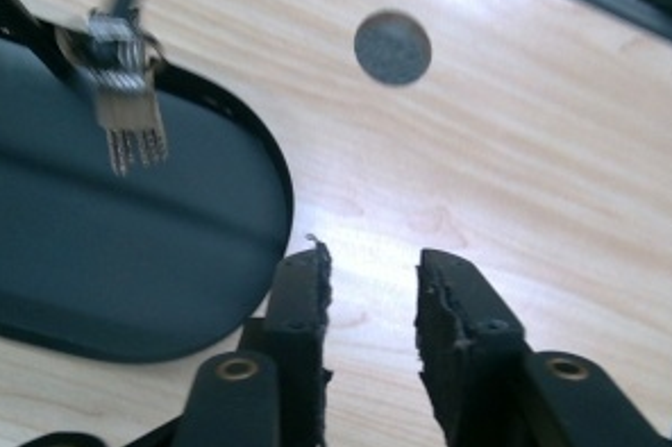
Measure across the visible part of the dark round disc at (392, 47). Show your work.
Real size ~ 4.8 cm
Opposite edges: (355, 47), (430, 47)
Size in pixels = 430 - 355 = 75 px
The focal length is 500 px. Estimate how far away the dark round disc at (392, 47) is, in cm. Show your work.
Distance = focal length * real size / size in pixels = 500 * 4.8 / 75 = 32.0 cm
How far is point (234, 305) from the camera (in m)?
0.275
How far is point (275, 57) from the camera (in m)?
0.293
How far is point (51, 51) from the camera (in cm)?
25.0
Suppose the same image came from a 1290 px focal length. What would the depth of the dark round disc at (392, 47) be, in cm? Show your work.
Distance = focal length * real size / size in pixels = 1290 * 4.8 / 75 = 82.6 cm
